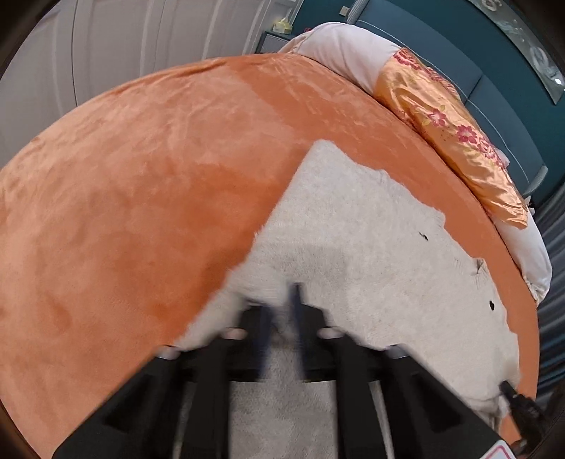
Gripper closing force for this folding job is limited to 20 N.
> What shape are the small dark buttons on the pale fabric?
Small and round
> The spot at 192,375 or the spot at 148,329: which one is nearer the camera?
spot at 192,375
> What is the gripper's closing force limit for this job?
20 N
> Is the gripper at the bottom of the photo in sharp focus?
No, the gripper is blurry.
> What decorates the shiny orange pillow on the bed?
It has a pattern of reddish flowers.
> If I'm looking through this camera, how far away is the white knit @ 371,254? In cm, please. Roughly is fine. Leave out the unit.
17
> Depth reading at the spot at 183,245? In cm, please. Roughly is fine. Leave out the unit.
13
